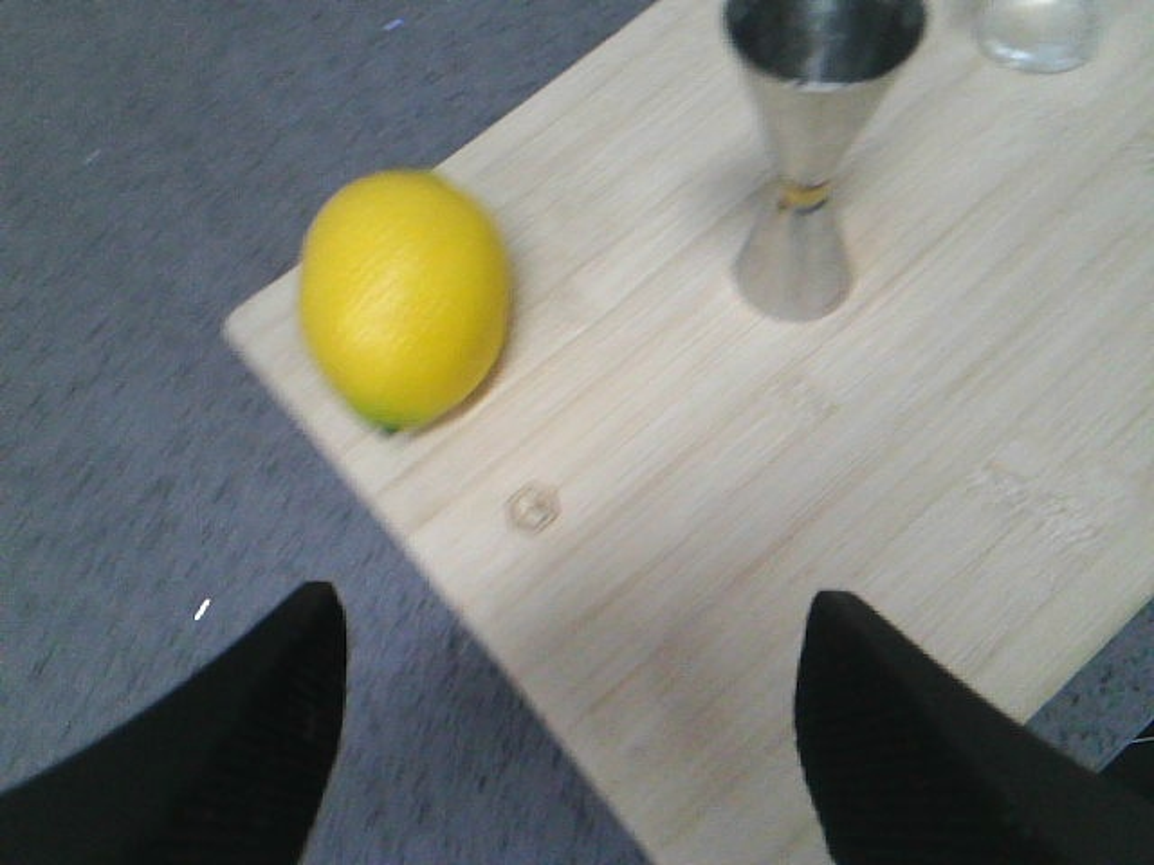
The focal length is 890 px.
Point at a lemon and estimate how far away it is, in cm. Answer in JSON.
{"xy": [402, 256], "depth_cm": 25.8}
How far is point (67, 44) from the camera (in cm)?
43.5
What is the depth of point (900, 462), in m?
0.281
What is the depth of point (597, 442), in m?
0.295
